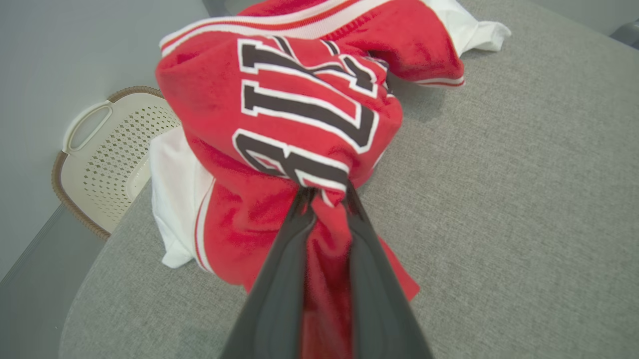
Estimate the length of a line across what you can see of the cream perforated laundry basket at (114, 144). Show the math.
Actual span ≈ 27.1 cm
Edge pixels: (69, 210), (153, 87)
Span in the image = √((153 − 69)² + (210 − 87)²) = 149 px
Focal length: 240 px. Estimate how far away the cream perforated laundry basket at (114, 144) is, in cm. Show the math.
Distance from the camera = focal length × actual span ÷ span in the image = 240 × 27.1 ÷ 149 = 43.7 cm
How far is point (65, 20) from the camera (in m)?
0.33
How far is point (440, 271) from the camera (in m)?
0.14
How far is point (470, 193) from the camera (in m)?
0.15
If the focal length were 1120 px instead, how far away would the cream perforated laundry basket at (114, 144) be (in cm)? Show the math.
Distance from the camera = focal length × actual span ÷ span in the image = 1120 × 27.1 ÷ 149 = 203.7 cm
